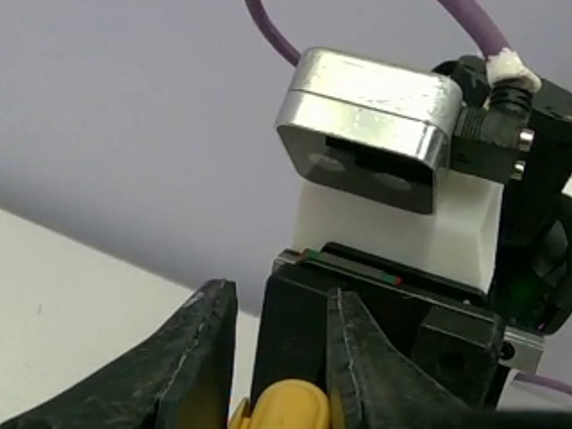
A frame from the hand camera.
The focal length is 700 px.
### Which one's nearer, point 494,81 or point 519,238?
From the camera's viewpoint, the closer of point 494,81 and point 519,238 is point 494,81.

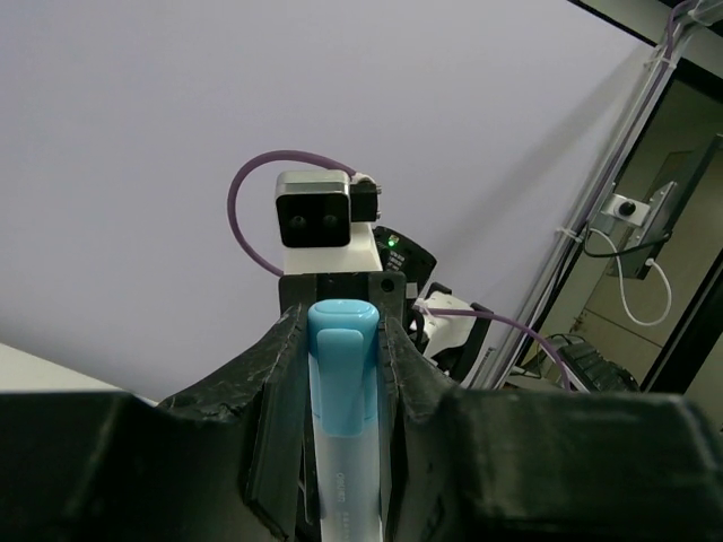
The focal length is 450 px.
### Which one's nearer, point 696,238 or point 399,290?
From the camera's viewpoint, the closer of point 696,238 and point 399,290 is point 399,290.

